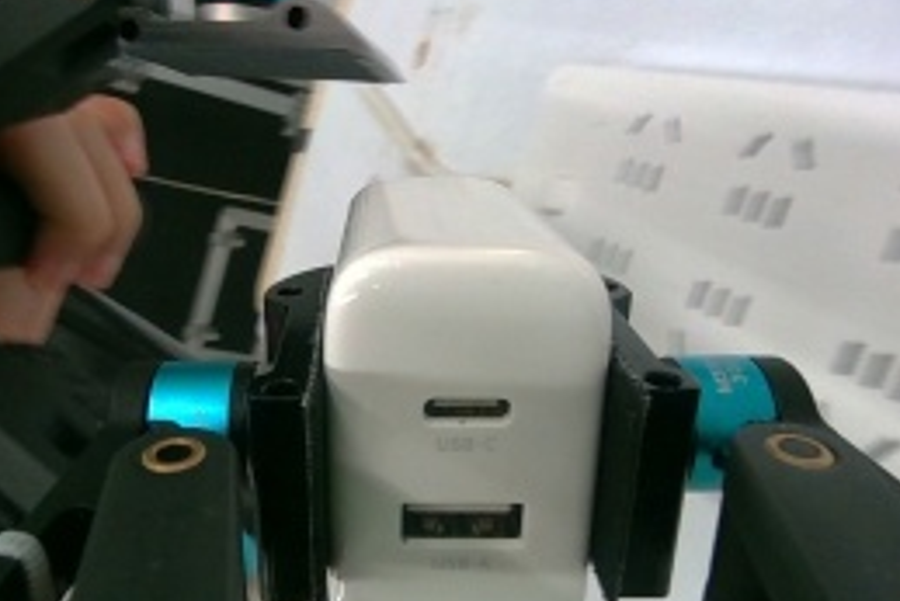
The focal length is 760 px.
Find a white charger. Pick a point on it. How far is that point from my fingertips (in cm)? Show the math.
Where the fingertips would meet: at (420, 328), depth ≈ 11.2 cm
White charger: at (467, 345), depth ≈ 8.0 cm
Forward = object depth - fingertip depth = 8.0 - 11.2 = -3.2 cm
Right of the fingertips ≈ 0.2 cm
Down from the fingertips ≈ 0.0 cm
Total distance = √(forward² + right² + down²) = √((-3.2)² + 0.2² + 0.0²) = 3.2 cm
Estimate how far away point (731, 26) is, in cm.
23.6
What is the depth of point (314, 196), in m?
0.536
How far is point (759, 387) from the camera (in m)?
0.085
